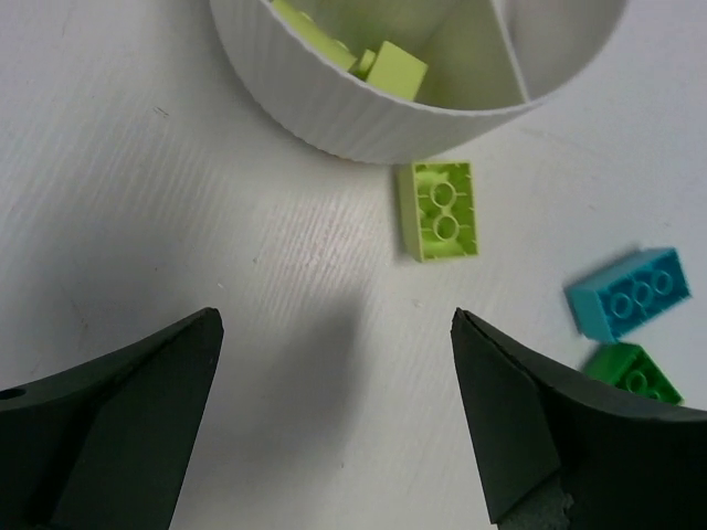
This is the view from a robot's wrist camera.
Does a leftward nudge carry the white bowl near (499, 57) toward the centre or away from the centre of the image?
Toward the centre
Which way in the image would the cyan lego near (624, 295) need to slide to cover the green square lego near (435, 192), right or left?
Left
If I crop a thin strip at a time from the right side, which of the green square lego near (435, 192) or the cyan lego near (624, 295) stays in the picture longer?
The green square lego
With scissors working down from the picture's top, which of the cyan lego near (624, 295) or the green square lego near (435, 192) do they reach first?
The green square lego
